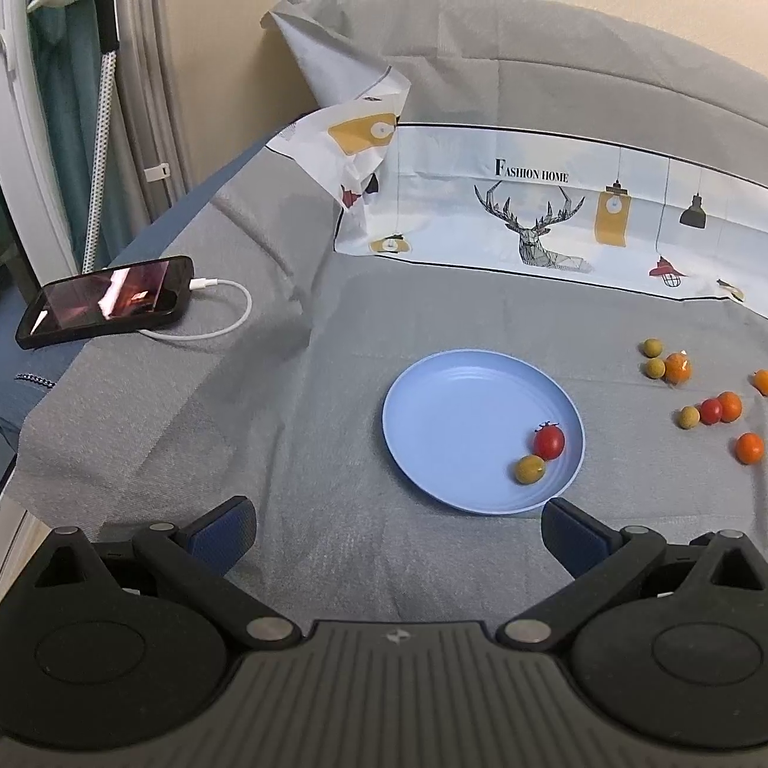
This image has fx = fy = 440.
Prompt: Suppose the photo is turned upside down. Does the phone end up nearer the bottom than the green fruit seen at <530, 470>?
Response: yes

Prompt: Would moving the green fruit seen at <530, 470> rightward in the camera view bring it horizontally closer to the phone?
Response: no

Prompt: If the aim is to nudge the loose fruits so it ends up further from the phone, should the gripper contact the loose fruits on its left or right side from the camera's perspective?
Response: left

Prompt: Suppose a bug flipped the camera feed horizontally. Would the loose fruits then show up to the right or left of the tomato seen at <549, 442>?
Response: left

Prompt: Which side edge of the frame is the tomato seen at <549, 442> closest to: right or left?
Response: right

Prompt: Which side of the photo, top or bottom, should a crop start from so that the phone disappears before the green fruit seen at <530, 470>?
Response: top

